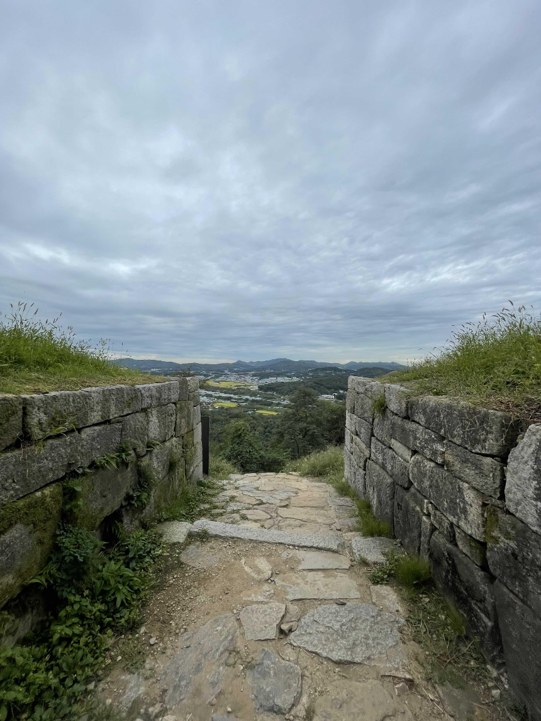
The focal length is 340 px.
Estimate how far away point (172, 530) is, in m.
3.820
